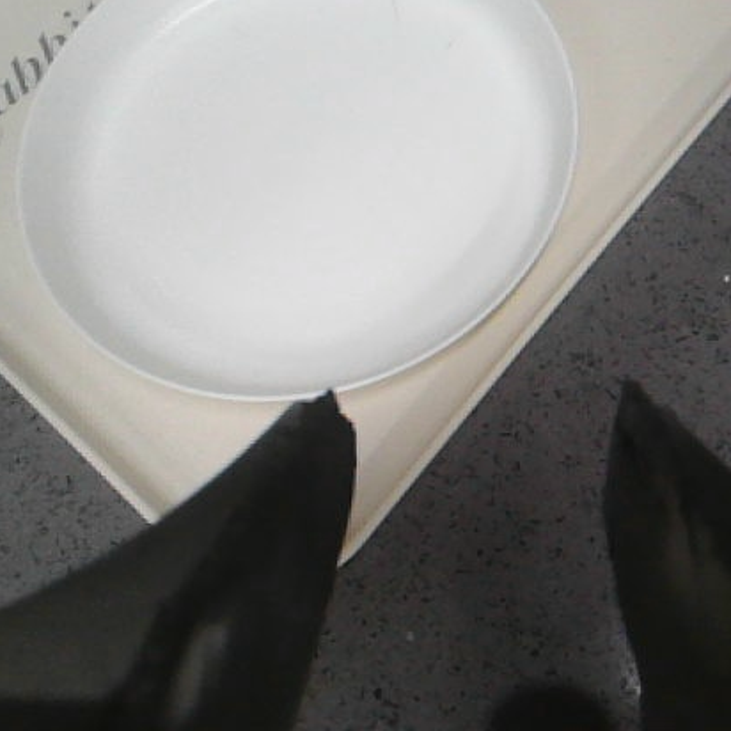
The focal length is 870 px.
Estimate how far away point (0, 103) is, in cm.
32.3
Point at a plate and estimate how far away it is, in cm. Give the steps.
Pixel: (297, 149)
Opposite edges: (19, 211), (574, 96)
Size in the image = √((574 - 19)² + (211 - 96)²) = 567 px
Physical size ≈ 18.4 cm
Distance = focal length · physical size / size in the image = 870 · 18.4 / 567 = 28.2 cm
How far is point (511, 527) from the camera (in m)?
0.250
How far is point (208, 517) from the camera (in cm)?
8.4
